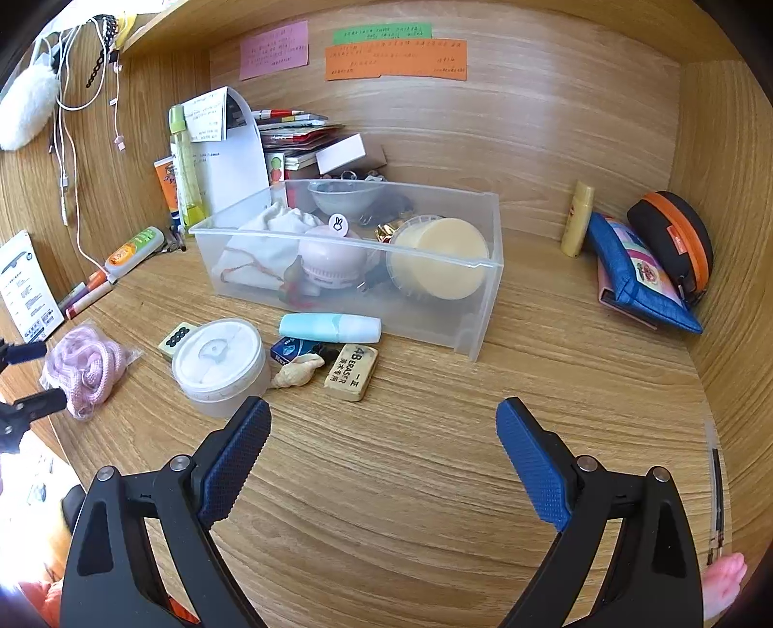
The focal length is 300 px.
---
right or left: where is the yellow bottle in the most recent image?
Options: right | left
right
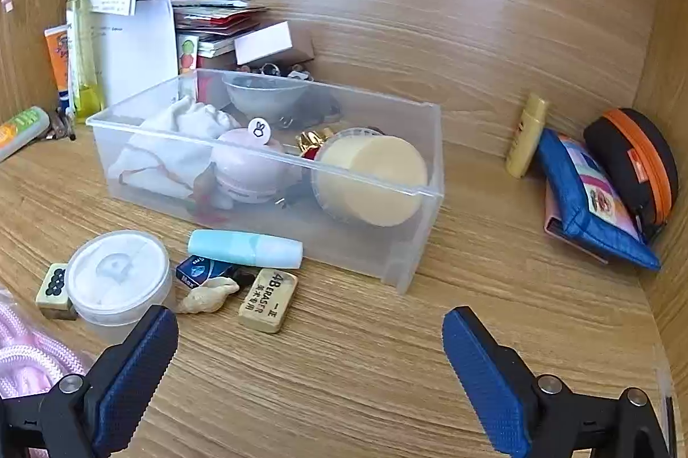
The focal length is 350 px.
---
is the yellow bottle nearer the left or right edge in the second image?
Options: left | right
left
